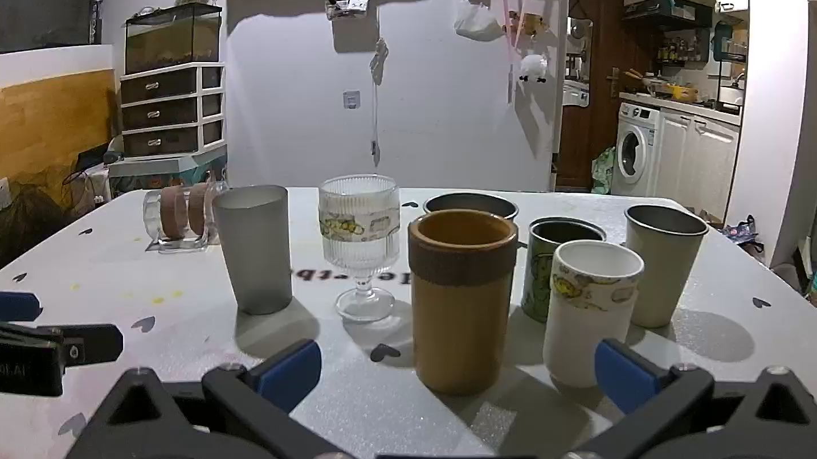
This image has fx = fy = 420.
**If the tan cup at (460, 251) and the white cup at (596, 278) traded places in a tray, with the white cup at (596, 278) moving to where the tan cup at (460, 251) is, which way in the image would the white cup at (596, 278) move, left or right?**
Left.

**Tap the tan cup at (460, 251) on its right side, camera view. Does the tan cup at (460, 251) end up closer or farther, relative to the beige cup at (666, 236)?**
Farther.

